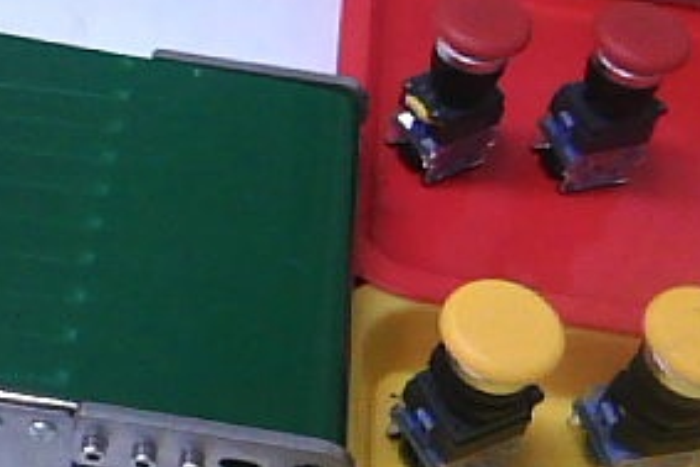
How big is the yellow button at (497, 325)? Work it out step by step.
True span ~ 3.6 cm
Endpoints: (476, 282), (527, 384)
Apparent span = sqrt((527 - 476)**2 + (384 - 282)**2) = 114 px
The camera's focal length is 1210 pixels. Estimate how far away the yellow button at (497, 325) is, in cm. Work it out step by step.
Depth = focal length * true span / apparent span = 1210 * 3.6 / 114 = 38.2 cm
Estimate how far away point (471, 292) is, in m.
0.373
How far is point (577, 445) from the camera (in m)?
0.429
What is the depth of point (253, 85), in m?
0.432
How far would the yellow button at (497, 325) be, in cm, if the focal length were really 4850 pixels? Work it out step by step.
Depth = focal length * true span / apparent span = 4850 * 3.6 / 114 = 153.2 cm
